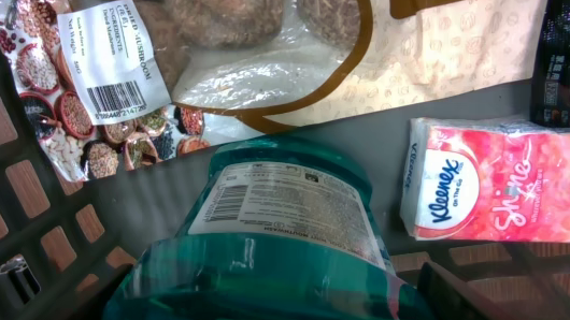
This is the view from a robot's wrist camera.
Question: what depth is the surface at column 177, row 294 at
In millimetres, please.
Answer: About 66 mm.

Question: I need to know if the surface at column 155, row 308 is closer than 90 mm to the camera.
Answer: Yep.

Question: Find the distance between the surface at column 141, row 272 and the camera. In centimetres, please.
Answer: About 7.5 cm.

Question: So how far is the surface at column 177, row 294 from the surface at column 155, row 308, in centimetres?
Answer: About 0.5 cm.

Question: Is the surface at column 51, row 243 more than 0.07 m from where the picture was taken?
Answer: Yep.

